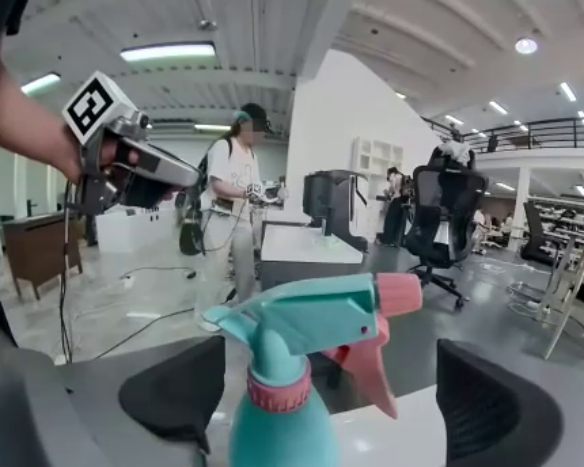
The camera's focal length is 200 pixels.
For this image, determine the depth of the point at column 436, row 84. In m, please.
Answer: about 5.64 m
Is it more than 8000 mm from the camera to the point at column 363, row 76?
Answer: no
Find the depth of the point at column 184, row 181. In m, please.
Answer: about 0.27 m
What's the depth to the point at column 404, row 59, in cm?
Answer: about 512 cm
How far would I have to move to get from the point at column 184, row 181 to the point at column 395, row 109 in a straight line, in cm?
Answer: about 458 cm
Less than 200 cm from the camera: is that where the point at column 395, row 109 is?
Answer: no
